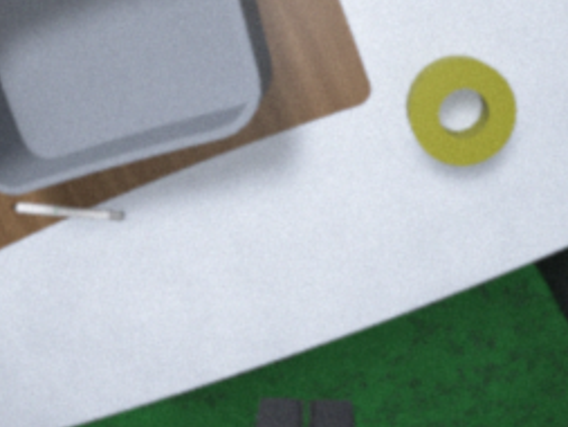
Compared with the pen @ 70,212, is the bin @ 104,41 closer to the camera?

Yes.

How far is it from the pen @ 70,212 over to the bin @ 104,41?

Roughly 13.2 cm.

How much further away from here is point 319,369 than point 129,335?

Roughly 110.5 cm.

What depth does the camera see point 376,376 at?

Roughly 151.7 cm.

